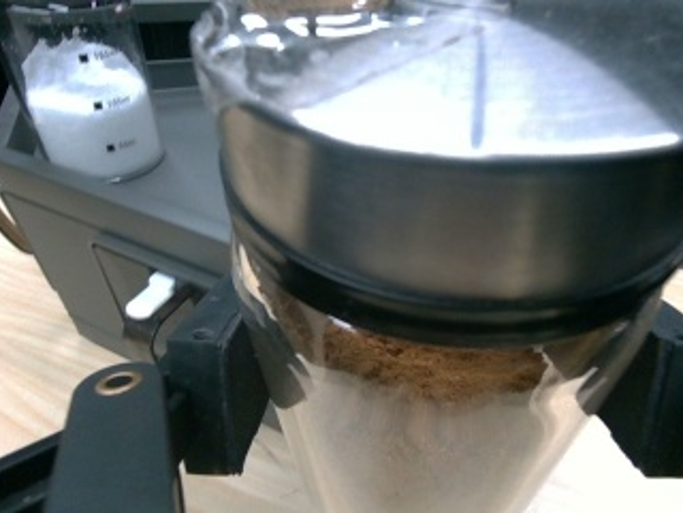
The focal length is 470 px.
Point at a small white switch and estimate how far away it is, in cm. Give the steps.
Pixel: (146, 304)
Opposite edges: (132, 320), (169, 276)
Apparent size = √((169 - 132)² + (320 - 276)²) = 57 px
Actual size ≈ 2.3 cm
Distance from the camera = focal length · actual size / apparent size = 470 · 2.3 / 57 = 19.0 cm
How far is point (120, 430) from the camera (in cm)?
5.4
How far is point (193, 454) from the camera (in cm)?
7.2
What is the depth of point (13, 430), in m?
0.26
